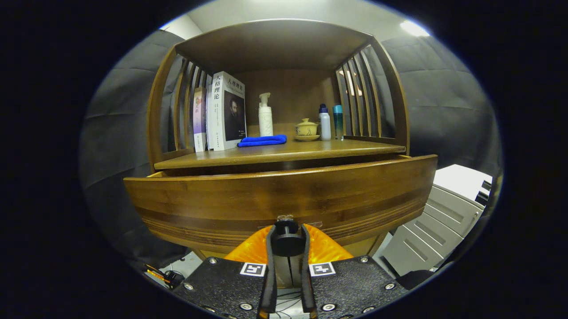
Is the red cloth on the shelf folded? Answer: It's folded, but it's blue, not red.
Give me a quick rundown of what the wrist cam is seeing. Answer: The gripper is facing a wooden cabinet with an open shelf above a drawer that's pulled out a bit. Books, bottles, a folded cloth and a small lidded cup sit on the shelf. Dark curtains hang on both sides, with a pale drawer unit at the lower right.
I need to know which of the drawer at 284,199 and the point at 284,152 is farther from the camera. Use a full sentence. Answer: Between the drawer at 284,199 and the point at 284,152, the one lying at greater depth is the point at 284,152.
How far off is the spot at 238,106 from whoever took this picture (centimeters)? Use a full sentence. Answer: The range from the camera to the spot at 238,106 is 42.5 centimetres.
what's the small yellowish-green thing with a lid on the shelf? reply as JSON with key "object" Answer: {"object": "lidded tea cup"}
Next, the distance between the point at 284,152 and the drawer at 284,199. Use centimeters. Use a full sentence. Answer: Taking depth into account, the point at 284,152 and the drawer at 284,199 are 10.3 centimetres apart.
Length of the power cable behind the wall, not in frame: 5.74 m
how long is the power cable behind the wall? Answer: The power cable behind the wall is 5.74 m long.
